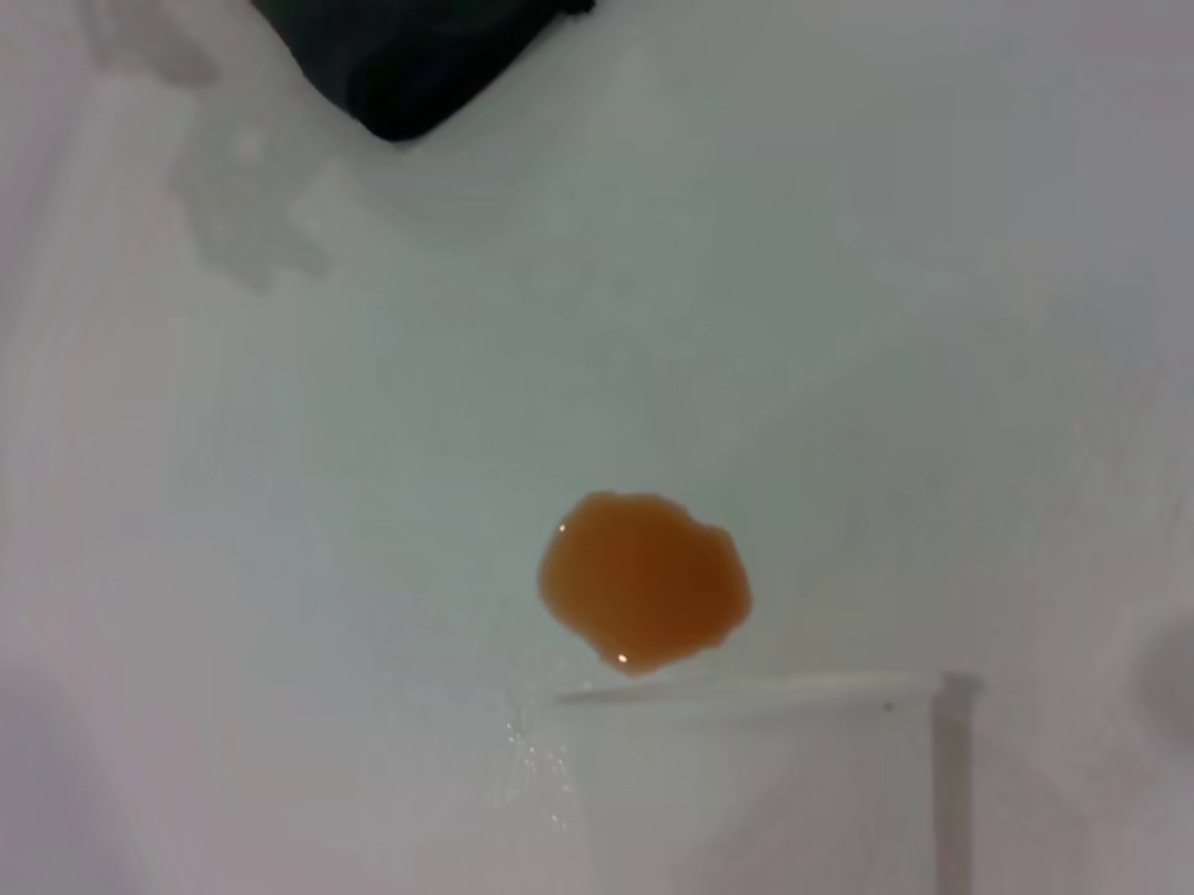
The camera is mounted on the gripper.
Q: I'm about to grab the blotch. How wide is it? Use m.
A: About 0.047 meters
Q: Give me the range from the camera to the blotch. Use m.
A: About 0.263 meters
Q: What's the distance from my viewpoint to the rag? Use m.
A: About 0.286 meters
